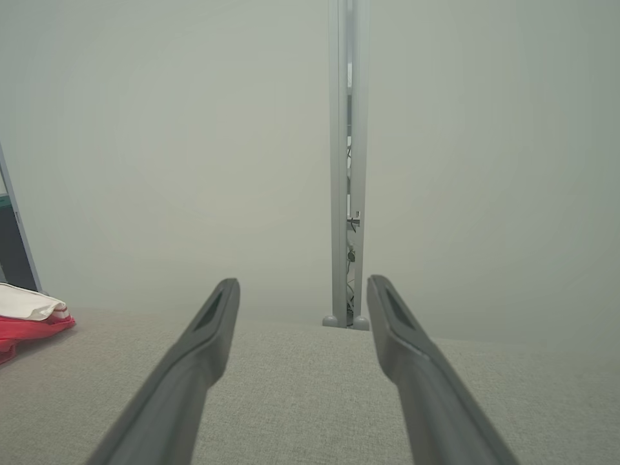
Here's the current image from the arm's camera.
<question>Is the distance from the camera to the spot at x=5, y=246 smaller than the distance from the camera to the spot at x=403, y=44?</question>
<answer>no</answer>
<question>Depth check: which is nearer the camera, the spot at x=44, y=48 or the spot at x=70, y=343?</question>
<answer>the spot at x=70, y=343</answer>
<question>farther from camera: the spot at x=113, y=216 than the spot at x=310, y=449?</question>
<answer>yes</answer>
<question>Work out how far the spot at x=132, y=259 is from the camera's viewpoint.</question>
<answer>~0.782 m</answer>
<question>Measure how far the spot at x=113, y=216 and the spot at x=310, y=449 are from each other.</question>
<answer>~0.712 m</answer>
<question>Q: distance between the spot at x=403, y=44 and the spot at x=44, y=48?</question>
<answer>~0.750 m</answer>
